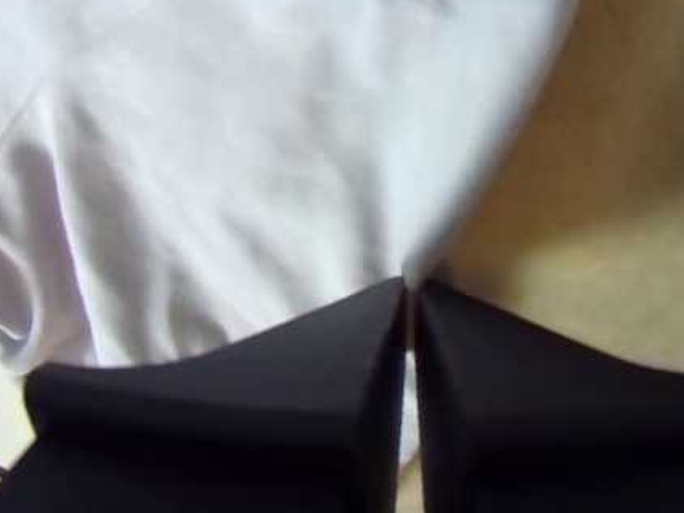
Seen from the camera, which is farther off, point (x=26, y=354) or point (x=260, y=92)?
Point (x=26, y=354).
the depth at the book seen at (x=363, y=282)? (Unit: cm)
Not in view.
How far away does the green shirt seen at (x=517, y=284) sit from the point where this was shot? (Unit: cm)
Not in the image.
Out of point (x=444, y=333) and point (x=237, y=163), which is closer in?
Point (x=444, y=333).
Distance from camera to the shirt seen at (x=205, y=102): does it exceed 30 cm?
No.
